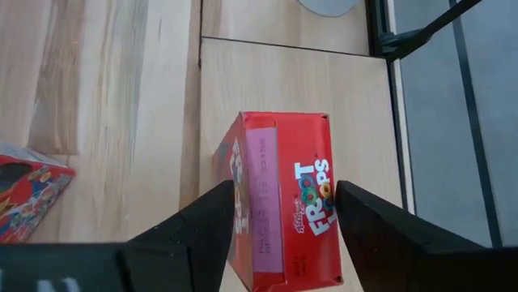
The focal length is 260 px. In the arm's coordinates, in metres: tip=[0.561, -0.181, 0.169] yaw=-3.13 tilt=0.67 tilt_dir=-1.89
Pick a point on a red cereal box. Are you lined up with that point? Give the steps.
Red cereal box: at (279, 202)
Going straight down, the gripper lands at: (286, 192)
Gap right in the image ≈ -0.007 m
Gap up in the image ≈ -0.005 m
Image right, in the arm's axes = (cos(yaw), sin(yaw)) = (cos(-3.13), sin(-3.13)) = (-1.000, -0.012)
Image up, in the arm's axes = (-sin(yaw), cos(yaw)) = (0.012, -1.000)
Move = gap right × image right + gap up × image up = -0.007 × (-1.000, -0.012) + (-0.005) × (0.012, -1.000) = (0.007, 0.005) m
New position = tip + move = (0.561, -0.181) + (0.007, 0.005) = (0.568, -0.176) m
Length of the move = √(0.007² + 0.005²) = 0.009 m
Lined up (within 0.02 m)? 0.009 < 0.02, so yes
